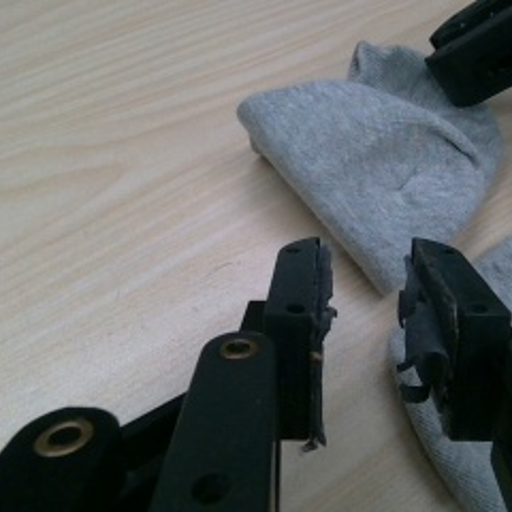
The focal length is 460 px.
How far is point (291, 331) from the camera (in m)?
0.070
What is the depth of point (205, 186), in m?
0.170
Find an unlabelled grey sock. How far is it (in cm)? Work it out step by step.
Position in the image: (385, 154)
Edge pixels: (328, 81), (457, 228)
Size in pixels = √((457 − 328)² + (228 − 81)²) = 196 px
Real size ≈ 6.5 cm
Distance = focal length × real size ÷ size in pixels = 460 × 6.5 ÷ 196 = 15.3 cm
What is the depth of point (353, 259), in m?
0.155
